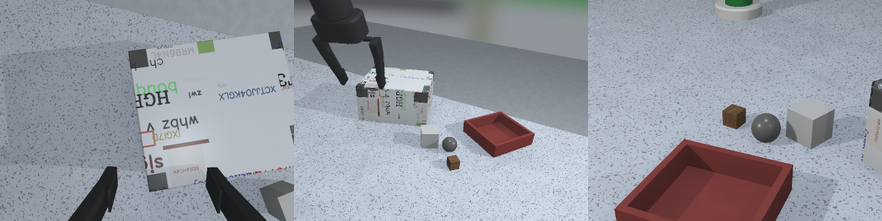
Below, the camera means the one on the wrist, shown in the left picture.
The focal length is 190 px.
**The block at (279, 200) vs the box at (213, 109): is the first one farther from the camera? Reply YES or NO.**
YES

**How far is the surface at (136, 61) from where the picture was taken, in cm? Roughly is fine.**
Close to 18 centimetres.

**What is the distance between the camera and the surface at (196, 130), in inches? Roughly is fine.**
The surface at (196, 130) sits about 7 inches away.

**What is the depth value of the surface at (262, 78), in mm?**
About 186 millimetres.

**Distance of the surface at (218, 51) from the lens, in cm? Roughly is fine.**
It's about 19 centimetres away.

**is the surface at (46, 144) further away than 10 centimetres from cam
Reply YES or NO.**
YES

